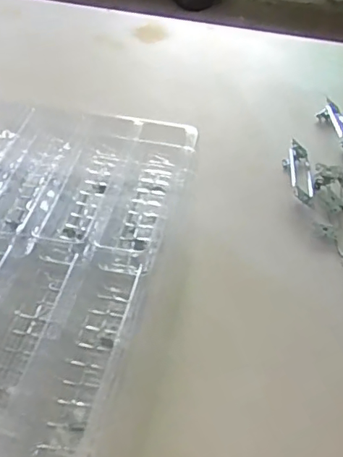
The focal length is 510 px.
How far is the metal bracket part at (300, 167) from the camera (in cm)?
65.4
